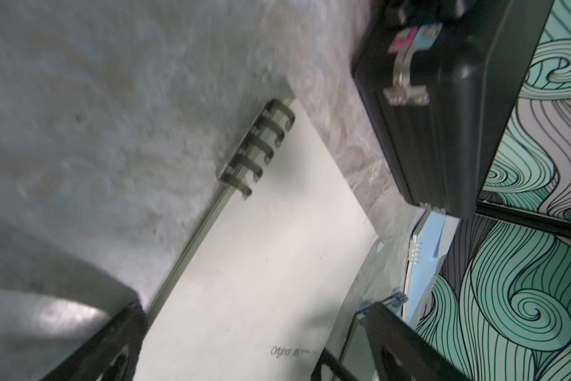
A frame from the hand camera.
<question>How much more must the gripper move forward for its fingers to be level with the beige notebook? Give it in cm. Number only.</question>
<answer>2.6</answer>
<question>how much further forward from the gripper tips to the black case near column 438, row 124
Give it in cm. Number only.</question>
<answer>7.7</answer>
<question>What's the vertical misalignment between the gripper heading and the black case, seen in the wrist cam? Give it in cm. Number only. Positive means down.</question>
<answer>-5.5</answer>
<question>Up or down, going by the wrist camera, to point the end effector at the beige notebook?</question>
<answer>down</answer>
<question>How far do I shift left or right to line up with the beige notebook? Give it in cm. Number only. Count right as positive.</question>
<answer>-0.5</answer>
